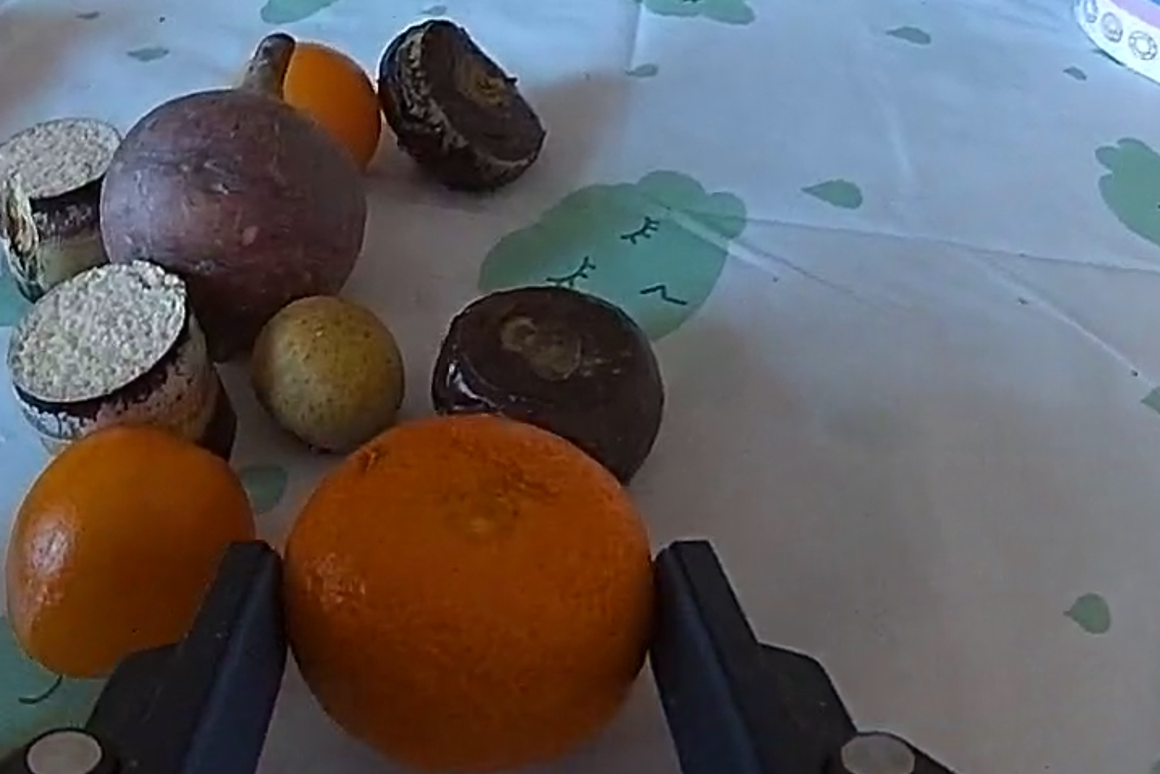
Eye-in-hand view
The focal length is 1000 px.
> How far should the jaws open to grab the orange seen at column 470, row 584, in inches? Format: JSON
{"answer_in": 1.7}
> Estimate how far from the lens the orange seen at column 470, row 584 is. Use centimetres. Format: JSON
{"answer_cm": 10.5}
